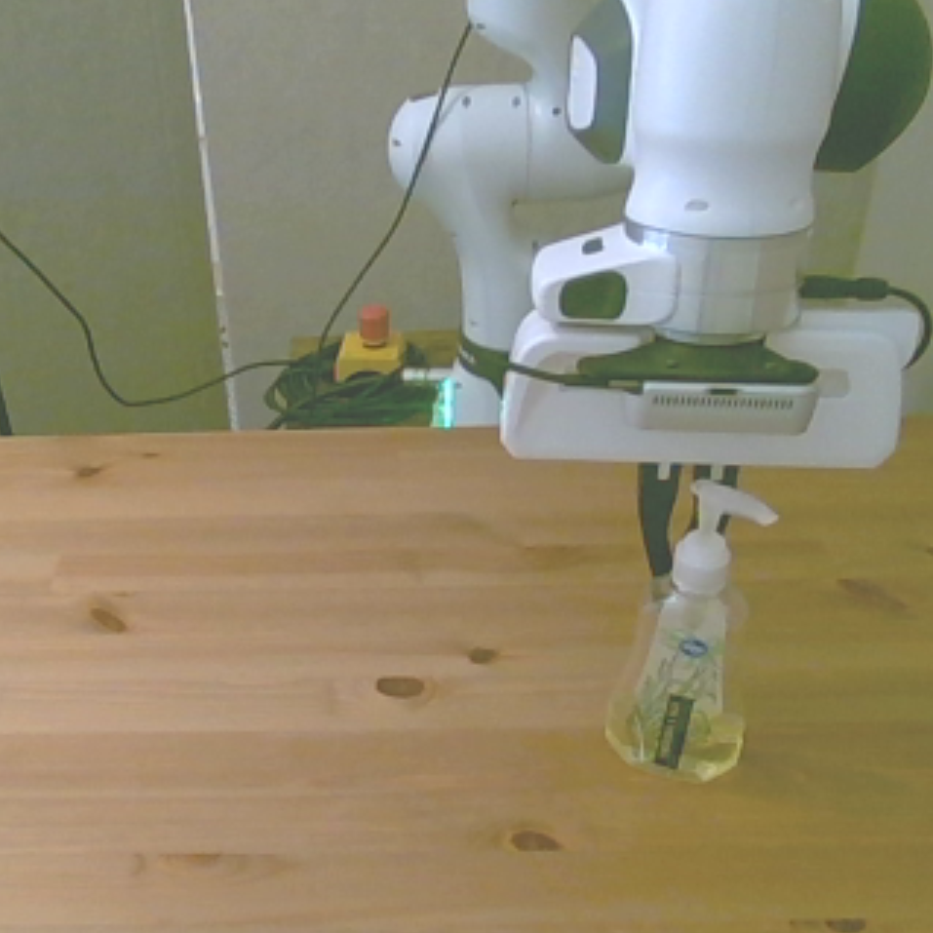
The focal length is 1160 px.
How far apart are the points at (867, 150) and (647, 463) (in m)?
0.192
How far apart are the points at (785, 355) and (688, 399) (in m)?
0.049
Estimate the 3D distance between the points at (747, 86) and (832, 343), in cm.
13.7
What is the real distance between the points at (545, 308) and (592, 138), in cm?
9.4
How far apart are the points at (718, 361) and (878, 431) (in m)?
0.093
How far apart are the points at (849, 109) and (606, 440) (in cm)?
20.0
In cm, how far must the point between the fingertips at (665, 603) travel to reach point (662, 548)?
4.4
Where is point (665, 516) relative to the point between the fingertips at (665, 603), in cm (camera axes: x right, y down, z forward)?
-1.0, -5.0, -3.8
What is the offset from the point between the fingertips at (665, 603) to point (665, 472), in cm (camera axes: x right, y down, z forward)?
-1.4, -7.3, -4.9
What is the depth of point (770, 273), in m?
0.525
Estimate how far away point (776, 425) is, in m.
0.579
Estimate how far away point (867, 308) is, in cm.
56.1
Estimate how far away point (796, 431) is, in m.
0.579
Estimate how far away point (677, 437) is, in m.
0.589
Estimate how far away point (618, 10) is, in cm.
55.7
